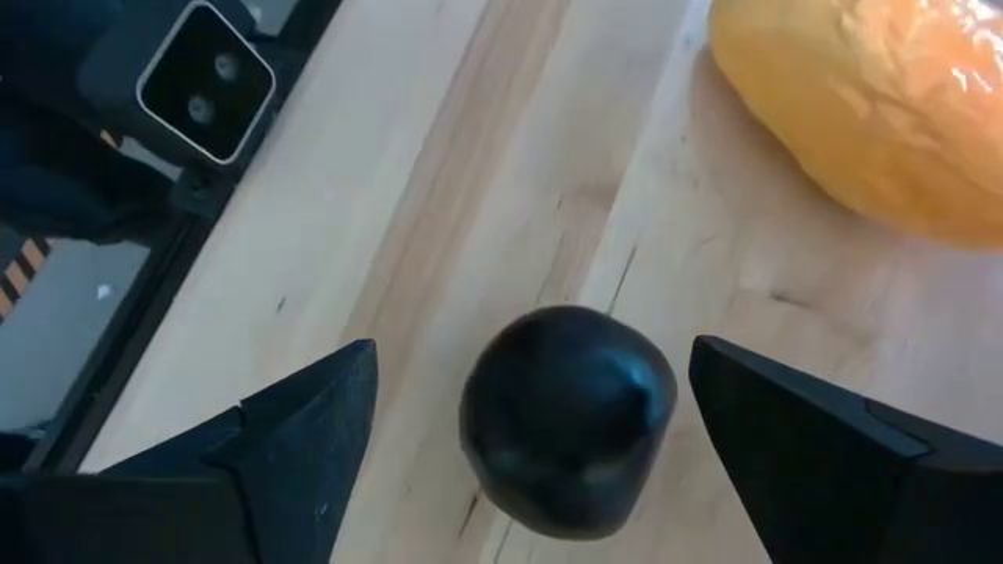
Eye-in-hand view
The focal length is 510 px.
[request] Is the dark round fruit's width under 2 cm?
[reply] No.
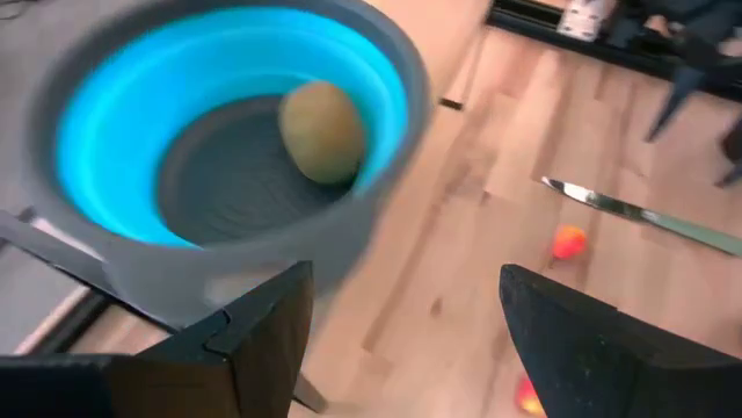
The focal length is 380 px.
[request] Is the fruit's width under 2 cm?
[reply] No.
